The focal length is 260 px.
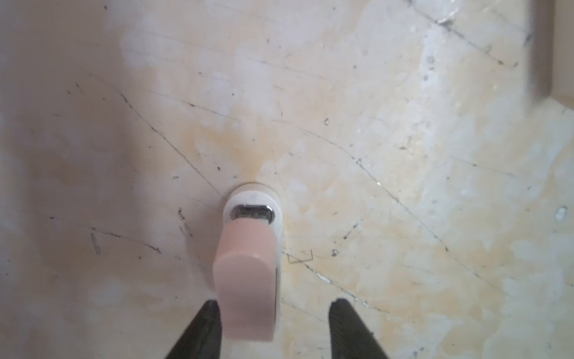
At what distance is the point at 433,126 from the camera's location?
116mm

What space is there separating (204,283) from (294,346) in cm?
6.8

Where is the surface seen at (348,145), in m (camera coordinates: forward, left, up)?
(0.118, -0.027, 0.014)

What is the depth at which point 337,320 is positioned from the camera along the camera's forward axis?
0.090 meters

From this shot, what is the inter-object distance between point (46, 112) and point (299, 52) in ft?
0.366

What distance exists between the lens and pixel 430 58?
0.105m

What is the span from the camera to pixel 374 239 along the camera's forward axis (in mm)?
138

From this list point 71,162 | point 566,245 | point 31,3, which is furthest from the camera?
point 566,245

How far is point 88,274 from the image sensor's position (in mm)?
146

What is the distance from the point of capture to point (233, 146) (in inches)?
4.64

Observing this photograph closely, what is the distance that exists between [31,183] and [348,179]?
151 mm

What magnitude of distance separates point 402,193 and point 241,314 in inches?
3.38

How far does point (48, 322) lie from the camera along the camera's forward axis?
159mm

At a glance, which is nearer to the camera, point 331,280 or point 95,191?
point 95,191

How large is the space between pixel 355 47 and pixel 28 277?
0.202m

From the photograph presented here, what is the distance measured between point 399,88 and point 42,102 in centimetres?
15.1

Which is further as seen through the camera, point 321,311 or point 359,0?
point 321,311

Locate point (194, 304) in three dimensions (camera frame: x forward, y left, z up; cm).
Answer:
(15.4, 5.3, -6.6)

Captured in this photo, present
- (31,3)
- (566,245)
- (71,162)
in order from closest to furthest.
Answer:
1. (31,3)
2. (71,162)
3. (566,245)

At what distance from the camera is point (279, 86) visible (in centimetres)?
10.8

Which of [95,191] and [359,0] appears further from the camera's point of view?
[95,191]

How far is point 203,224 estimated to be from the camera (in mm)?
134

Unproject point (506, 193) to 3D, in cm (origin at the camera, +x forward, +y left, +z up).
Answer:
(12.9, -10.1, -0.6)
